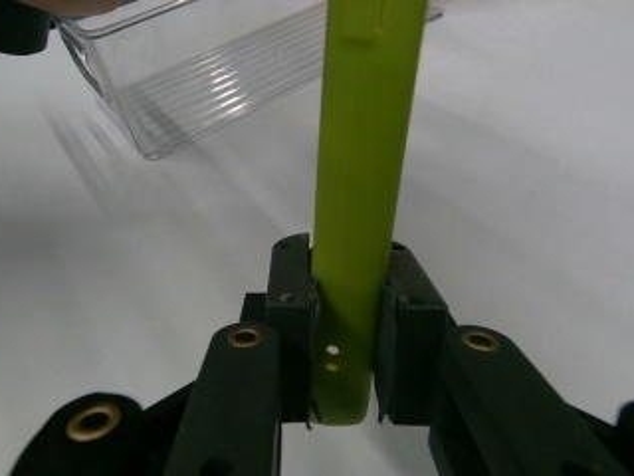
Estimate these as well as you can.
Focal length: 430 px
depth from camera for the spot at column 567, row 244
I need it in cm. No need to be exact. Format: JSON
Answer: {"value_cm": 18}
Which of the spot at column 2, row 207 or the spot at column 234, row 342 is the shorter distance from the camera? Format: JSON
Answer: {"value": "spot at column 234, row 342"}
Need the closer of the spot at column 621, row 393 and the spot at column 260, row 371 to the camera. Format: JSON
Answer: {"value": "spot at column 260, row 371"}
At what distance from the camera does the spot at column 367, row 18 appear? I need it in cm. No need to be exact. Format: JSON
Answer: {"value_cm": 7}
What is the direct line distance between the spot at column 0, row 290 and the spot at column 260, row 371? I need it in cm. No need to be exact. Format: JSON
Answer: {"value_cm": 19}
Need depth of the spot at column 0, row 290 from the camera. I need it in cm. No need to be exact. Format: JSON
Answer: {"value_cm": 19}
